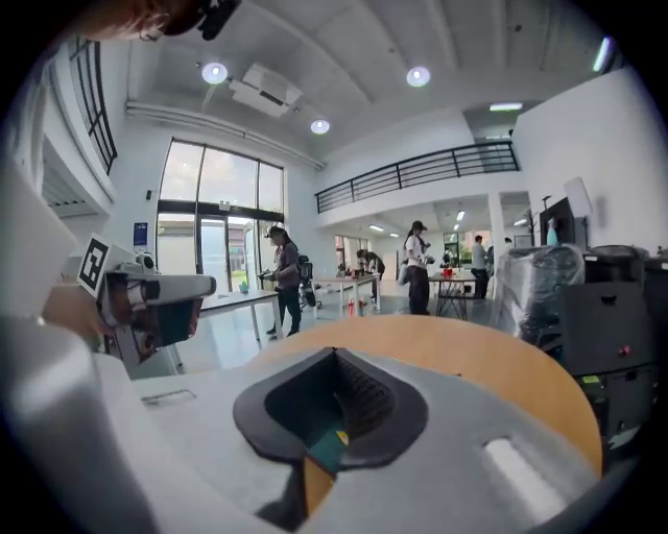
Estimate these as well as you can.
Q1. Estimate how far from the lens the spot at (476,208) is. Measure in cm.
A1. Around 357.8 centimetres.

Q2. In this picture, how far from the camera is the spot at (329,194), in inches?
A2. Around 205.6 inches.

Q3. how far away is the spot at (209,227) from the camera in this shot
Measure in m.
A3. Around 3.132 metres.

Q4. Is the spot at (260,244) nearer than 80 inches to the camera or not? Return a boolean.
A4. False

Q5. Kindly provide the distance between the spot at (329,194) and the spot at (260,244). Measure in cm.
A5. Around 288.5 centimetres.

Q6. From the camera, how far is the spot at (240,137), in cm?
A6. Around 319.0 centimetres.

